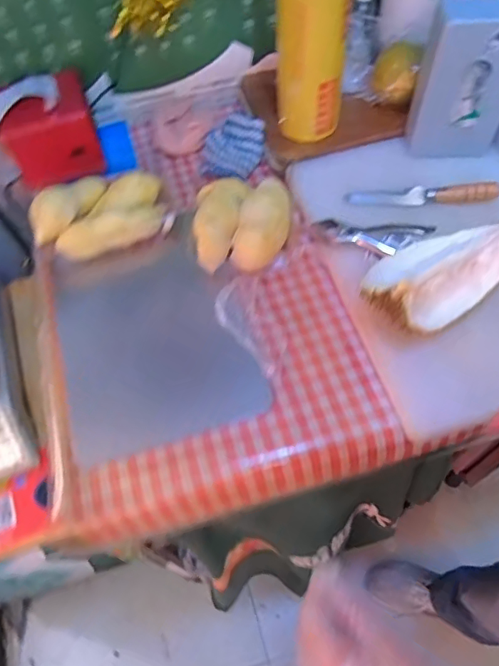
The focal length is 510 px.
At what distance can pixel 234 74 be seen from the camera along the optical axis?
867 millimetres

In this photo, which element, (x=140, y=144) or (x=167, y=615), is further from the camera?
(x=167, y=615)

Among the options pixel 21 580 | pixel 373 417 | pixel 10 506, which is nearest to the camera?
pixel 373 417

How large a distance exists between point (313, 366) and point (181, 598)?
889mm

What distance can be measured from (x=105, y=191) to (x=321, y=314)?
36.2cm

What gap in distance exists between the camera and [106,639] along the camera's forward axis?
1.197 m

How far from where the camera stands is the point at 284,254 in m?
0.703

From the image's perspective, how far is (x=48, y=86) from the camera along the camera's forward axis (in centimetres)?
71.3

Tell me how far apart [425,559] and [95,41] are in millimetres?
1258

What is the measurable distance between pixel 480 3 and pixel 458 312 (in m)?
0.363

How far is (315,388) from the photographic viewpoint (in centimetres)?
60.1

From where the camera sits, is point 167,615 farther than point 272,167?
Yes

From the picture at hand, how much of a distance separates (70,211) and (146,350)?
0.319 metres

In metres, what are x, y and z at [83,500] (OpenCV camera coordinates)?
(-0.179, 0.181, 0.549)

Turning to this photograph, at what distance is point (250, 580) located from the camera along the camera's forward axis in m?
1.208

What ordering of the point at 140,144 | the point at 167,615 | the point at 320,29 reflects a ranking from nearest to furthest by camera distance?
the point at 320,29
the point at 140,144
the point at 167,615

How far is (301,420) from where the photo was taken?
0.583 metres

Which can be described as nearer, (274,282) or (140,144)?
(274,282)

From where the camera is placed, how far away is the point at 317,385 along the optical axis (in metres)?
0.602

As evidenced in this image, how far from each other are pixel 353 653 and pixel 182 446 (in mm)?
274

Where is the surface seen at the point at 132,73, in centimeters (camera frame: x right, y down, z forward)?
(-18.7, -41.5, 81.4)

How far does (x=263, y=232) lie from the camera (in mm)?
654

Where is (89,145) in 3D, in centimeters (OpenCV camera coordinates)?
(-23.5, -27.6, 75.0)
